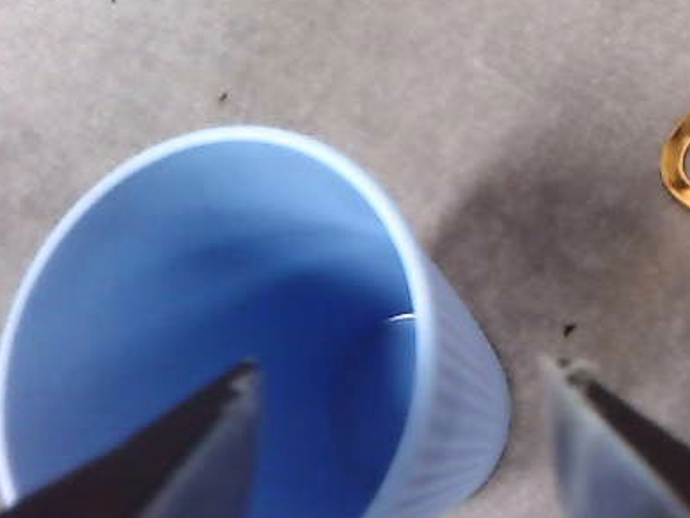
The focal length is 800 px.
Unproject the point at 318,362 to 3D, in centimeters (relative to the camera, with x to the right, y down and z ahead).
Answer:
(-0.7, 3.0, 23.1)

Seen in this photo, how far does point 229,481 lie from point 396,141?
154 millimetres

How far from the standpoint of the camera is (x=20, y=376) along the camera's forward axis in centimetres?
15.4

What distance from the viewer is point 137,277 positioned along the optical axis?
16.9 cm

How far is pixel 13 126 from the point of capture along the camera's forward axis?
318mm

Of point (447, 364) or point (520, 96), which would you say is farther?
point (520, 96)

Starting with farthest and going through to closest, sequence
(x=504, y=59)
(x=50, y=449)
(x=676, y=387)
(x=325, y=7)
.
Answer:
(x=325, y=7) > (x=504, y=59) > (x=676, y=387) > (x=50, y=449)

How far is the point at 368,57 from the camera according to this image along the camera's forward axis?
26.0cm

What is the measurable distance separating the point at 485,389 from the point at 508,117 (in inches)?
3.83

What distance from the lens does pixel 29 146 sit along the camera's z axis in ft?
1.024

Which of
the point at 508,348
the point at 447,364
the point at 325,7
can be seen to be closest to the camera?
the point at 447,364

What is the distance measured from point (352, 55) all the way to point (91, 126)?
104 millimetres

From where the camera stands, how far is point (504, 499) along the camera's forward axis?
0.690 ft

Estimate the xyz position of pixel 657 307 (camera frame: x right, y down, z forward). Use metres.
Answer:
(0.082, 0.013, 0.204)

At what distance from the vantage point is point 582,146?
22.2 centimetres

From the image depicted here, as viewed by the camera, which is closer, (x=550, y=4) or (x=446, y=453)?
(x=446, y=453)

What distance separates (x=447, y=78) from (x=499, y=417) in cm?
10.9

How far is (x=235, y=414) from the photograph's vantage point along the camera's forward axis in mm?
113

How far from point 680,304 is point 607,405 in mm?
103

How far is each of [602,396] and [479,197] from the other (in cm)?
12.3

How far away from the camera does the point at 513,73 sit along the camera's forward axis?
237 mm

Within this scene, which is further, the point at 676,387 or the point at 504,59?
the point at 504,59

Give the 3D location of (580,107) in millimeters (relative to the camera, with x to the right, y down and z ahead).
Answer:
(68, -44, 225)
